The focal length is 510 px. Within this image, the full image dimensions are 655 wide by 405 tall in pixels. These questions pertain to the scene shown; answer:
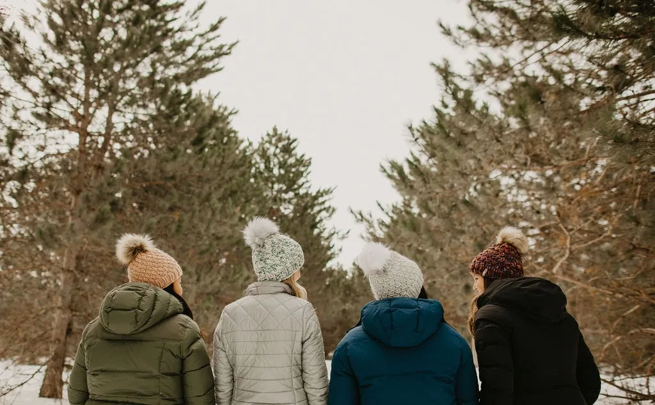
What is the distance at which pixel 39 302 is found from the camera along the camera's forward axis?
10219 mm

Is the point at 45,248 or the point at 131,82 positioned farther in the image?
the point at 131,82

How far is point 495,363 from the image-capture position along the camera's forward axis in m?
2.38

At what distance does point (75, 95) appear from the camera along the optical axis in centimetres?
841

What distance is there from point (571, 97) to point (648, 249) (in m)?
2.06

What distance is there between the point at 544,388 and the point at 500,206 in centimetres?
643

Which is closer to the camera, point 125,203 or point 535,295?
point 535,295

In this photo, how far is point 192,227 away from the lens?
10.3 metres

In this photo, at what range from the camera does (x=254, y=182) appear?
60.4ft

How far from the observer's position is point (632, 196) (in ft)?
19.1

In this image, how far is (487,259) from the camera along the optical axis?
2.79m

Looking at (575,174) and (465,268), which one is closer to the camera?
(575,174)

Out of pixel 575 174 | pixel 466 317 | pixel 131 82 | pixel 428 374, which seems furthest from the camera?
pixel 466 317

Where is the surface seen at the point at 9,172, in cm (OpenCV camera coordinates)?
(-478, -45, 767)

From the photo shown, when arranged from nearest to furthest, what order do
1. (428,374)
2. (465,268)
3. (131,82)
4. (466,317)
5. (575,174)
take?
(428,374) < (575,174) < (131,82) < (465,268) < (466,317)

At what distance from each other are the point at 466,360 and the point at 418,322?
1.08 ft

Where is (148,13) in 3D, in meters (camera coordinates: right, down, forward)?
(-3.15, -3.31, 8.93)

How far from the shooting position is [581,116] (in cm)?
488

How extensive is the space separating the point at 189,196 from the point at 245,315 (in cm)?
796

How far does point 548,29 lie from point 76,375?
4.21m

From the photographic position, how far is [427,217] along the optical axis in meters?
11.9

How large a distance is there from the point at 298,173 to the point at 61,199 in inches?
601

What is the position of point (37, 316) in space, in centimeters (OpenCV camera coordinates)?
(-481, 189, 845)
